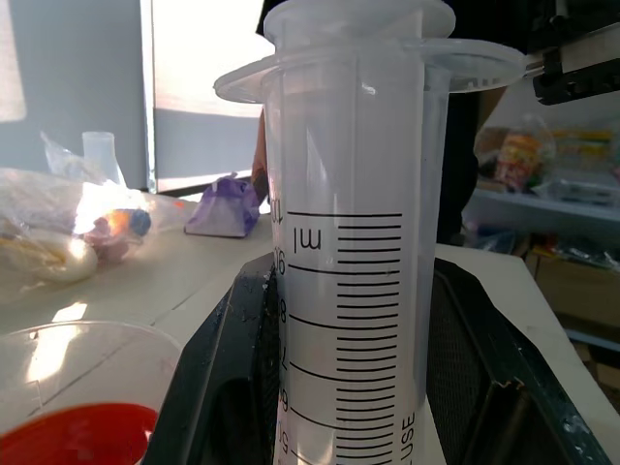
Input: How far into the scene is the syringe at [354, 242], counting from the camera, in centimetres? Round it.
Output: 7cm
Input: Please identify which of pixel [78, 166] and pixel [393, 350] is nearest the camera.
Output: pixel [393, 350]
Input: Camera-to-pixel [283, 393] range, in centimetres? Round it.
Output: 9cm
Input: Checking: how far is the syringe at [354, 242] from pixel [78, 166], in centimetres? Round it.
Output: 64cm
Input: Has pixel [195, 217] got more than 100cm of space between it and the camera?
Output: no
Input: Of pixel [338, 65] and pixel [15, 432], which lies nearer to the camera?
Output: pixel [338, 65]
Input: distance from camera to pixel [430, 195], in centimetres? Round it.
Output: 7cm
Input: How far is pixel [15, 432] to pixel [195, 217], in centimetres? Round it.
Output: 46cm
